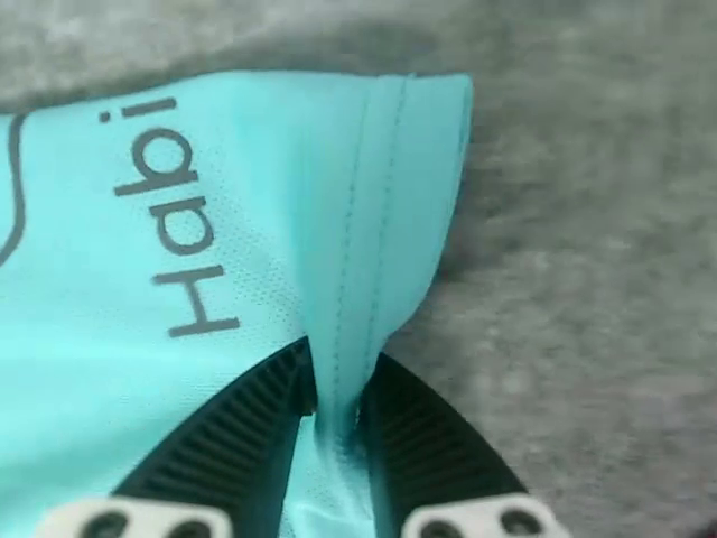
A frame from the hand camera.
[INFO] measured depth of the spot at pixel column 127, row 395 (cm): 13.9
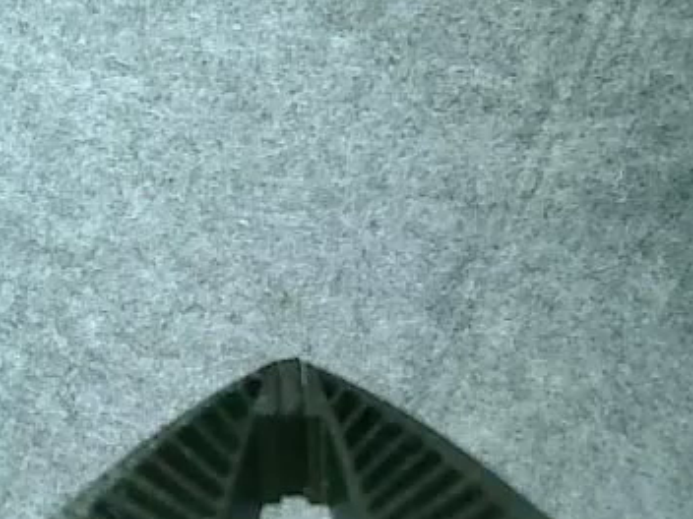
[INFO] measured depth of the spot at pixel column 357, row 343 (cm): 26.2
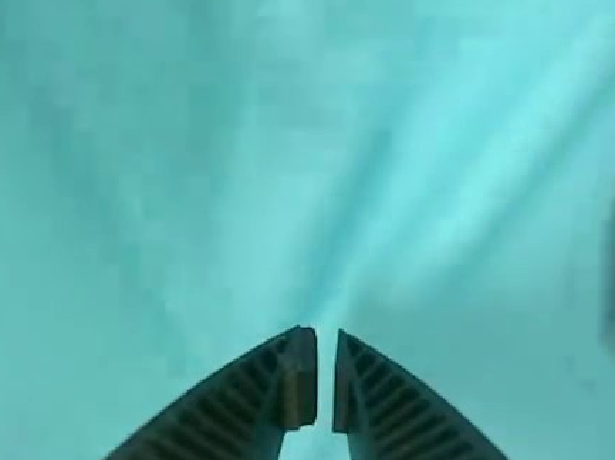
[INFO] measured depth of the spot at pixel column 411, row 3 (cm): 12.9
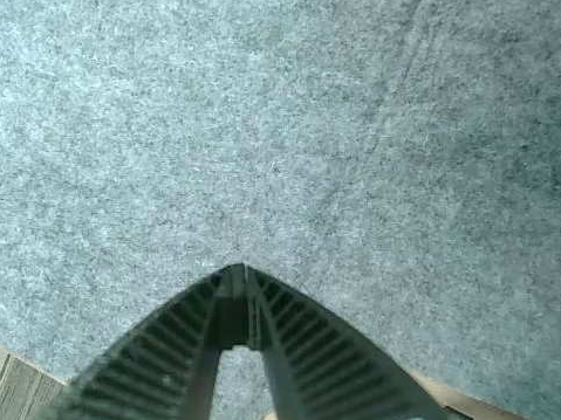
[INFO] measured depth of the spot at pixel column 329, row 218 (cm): 24.9
